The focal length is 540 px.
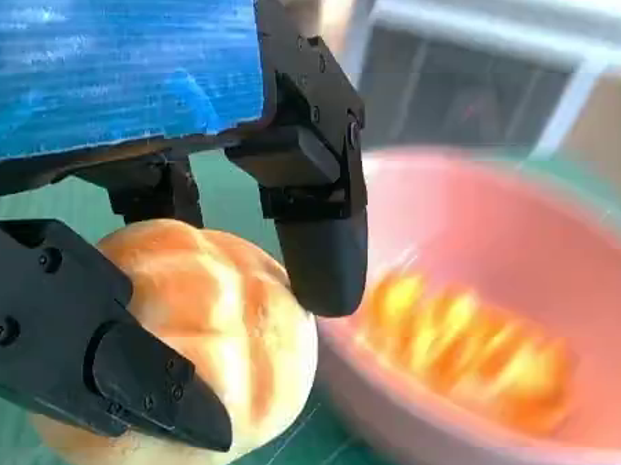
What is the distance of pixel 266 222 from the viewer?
41.4 cm

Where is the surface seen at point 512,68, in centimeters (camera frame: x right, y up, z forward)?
(46.9, 38.4, 128.2)

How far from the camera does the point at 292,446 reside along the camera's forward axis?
0.28 meters

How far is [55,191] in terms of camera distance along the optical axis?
39.0 cm

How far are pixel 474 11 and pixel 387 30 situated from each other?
31.0cm

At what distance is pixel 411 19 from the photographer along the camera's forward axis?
1057mm

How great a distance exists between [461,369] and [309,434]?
8.4cm

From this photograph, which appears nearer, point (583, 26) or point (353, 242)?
point (353, 242)

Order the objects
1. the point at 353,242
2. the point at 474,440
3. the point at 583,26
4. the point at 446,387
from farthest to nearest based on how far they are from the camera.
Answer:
the point at 583,26 > the point at 446,387 > the point at 474,440 > the point at 353,242

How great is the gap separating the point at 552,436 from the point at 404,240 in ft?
0.45

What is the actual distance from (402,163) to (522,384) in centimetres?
14.0

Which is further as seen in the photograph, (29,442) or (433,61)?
(433,61)

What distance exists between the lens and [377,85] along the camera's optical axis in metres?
1.42

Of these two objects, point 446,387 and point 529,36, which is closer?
point 446,387

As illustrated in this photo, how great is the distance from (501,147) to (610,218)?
948 mm

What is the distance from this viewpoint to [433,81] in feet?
4.48

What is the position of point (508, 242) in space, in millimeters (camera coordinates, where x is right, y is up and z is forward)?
(122, -6, 345)

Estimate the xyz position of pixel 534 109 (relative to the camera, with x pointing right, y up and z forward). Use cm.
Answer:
(53.3, 29.5, 132.3)

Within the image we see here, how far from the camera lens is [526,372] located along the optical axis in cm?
28.0

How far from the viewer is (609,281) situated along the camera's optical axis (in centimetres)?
30.8

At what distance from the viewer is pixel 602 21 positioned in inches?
38.91

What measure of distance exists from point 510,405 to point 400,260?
0.11m

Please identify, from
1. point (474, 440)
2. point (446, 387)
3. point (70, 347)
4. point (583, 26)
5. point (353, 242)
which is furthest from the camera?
point (583, 26)
